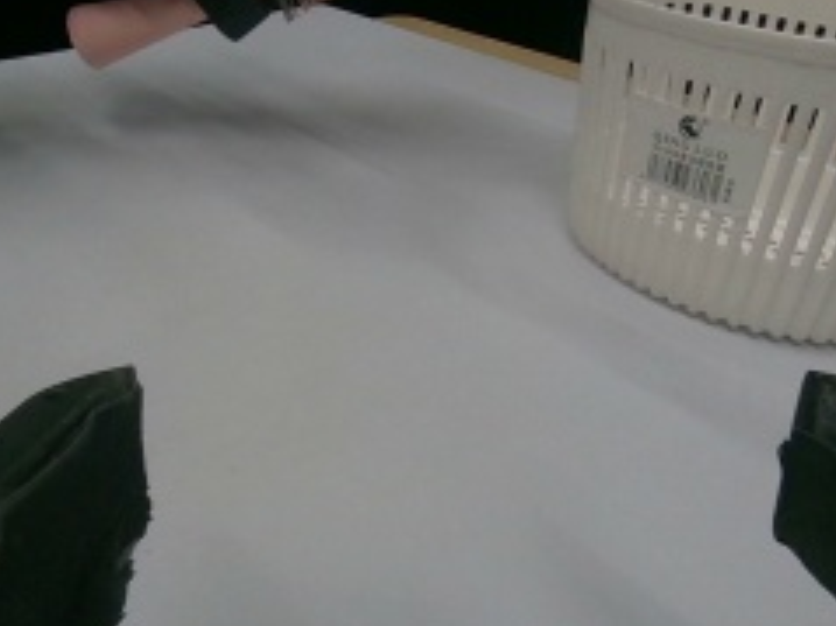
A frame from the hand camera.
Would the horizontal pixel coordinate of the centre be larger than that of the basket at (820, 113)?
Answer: No
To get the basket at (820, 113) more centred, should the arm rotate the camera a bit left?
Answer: No
